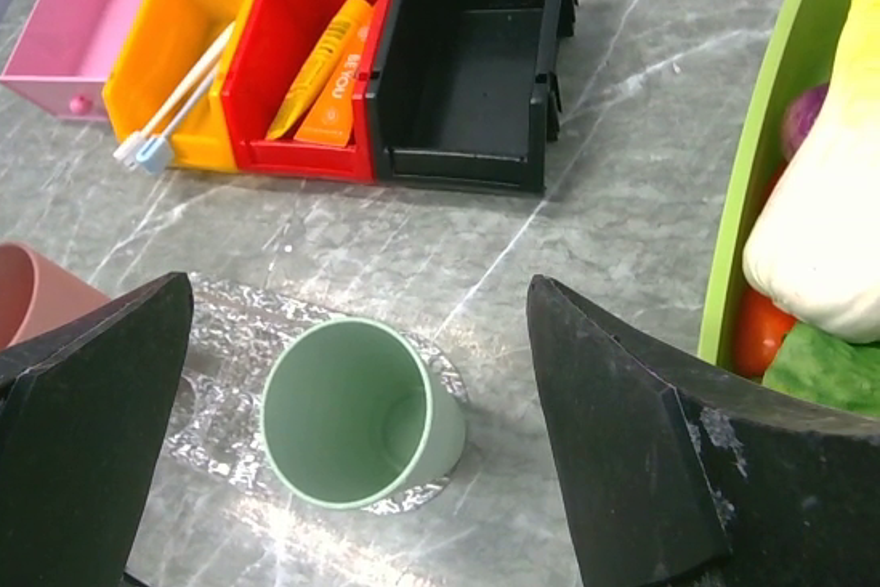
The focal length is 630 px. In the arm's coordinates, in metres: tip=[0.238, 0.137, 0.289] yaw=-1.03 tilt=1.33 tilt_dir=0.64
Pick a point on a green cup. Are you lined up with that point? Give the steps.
Green cup: at (361, 424)
Where the gripper would land if it went straight down: (539, 420)
Error right in the picture ≈ -0.102 m
Error up in the picture ≈ -0.003 m
Picture right, in the arm's axes = (cos(yaw), sin(yaw)) = (cos(-1.03), sin(-1.03)) = (0.515, -0.857)
Picture up, in the arm's axes = (-sin(yaw), cos(yaw)) = (0.857, 0.515)
Move = error right * picture right + error up * picture up = -0.102 * (0.515, -0.857) + (-0.003) * (0.857, 0.515) = (-0.055, 0.086) m
Goal = tip + move = (0.238, 0.137) + (-0.055, 0.086) = (0.183, 0.223) m
Distance to move = sqrt((-0.055)^2 + 0.086^2) = 0.102 m
Lined up (within 0.02 m)? 0.102 >= 0.02, so no
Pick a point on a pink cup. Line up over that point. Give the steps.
Pink cup: at (37, 295)
Where the gripper would land if it went straight down: (539, 420)
Error right in the picture ≈ -0.249 m
Error up in the picture ≈ 0.057 m
Picture right, in the arm's axes = (cos(yaw), sin(yaw)) = (cos(-1.03), sin(-1.03)) = (0.515, -0.857)
Picture up, in the arm's axes = (-sin(yaw), cos(yaw)) = (0.857, 0.515)
Move = error right * picture right + error up * picture up = -0.249 * (0.515, -0.857) + 0.057 * (0.857, 0.515) = (-0.079, 0.243) m
Goal = tip + move = (0.238, 0.137) + (-0.079, 0.243) = (0.159, 0.380) m
Distance to move = sqrt((-0.079)^2 + 0.243^2) = 0.256 m
Lined up to begin with (within 0.02 m)? 0.256 >= 0.02, so no
